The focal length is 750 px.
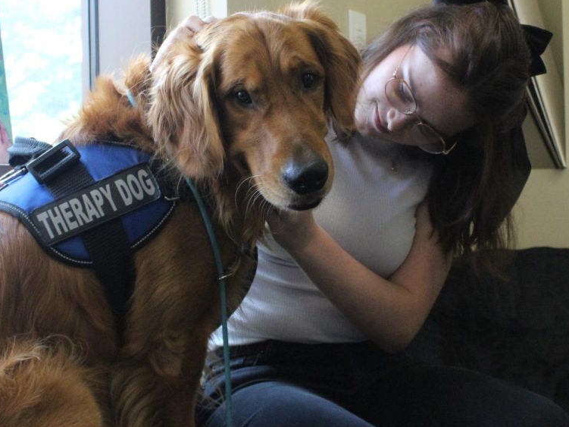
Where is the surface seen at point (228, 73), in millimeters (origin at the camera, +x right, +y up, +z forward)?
(-83, 206, 1102)

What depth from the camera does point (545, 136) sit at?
8.34ft

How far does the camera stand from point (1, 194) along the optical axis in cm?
109

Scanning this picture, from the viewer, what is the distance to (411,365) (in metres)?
1.45

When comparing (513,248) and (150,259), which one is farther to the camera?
(513,248)

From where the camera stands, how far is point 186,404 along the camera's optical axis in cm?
116

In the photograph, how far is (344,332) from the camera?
141cm

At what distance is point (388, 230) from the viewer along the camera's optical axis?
147cm

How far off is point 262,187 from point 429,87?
1.49 ft

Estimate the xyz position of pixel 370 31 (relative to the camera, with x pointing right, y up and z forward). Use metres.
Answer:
(0.25, 0.54, 2.20)

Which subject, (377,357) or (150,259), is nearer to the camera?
(150,259)

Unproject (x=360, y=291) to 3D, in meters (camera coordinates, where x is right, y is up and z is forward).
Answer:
(0.13, -0.14, 1.29)

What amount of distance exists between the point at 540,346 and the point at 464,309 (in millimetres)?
263

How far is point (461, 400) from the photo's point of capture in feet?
4.31

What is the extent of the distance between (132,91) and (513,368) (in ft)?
5.25

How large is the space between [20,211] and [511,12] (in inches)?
39.9

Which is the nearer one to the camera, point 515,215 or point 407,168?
point 407,168

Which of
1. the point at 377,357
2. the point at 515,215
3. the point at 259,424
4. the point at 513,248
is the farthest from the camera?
the point at 515,215

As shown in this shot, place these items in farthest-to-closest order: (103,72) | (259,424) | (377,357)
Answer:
(103,72)
(377,357)
(259,424)

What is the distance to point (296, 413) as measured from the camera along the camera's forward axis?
1176 mm

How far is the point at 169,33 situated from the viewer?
1.26 meters

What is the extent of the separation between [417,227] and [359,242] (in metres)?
0.17

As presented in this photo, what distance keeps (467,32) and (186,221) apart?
0.64 metres
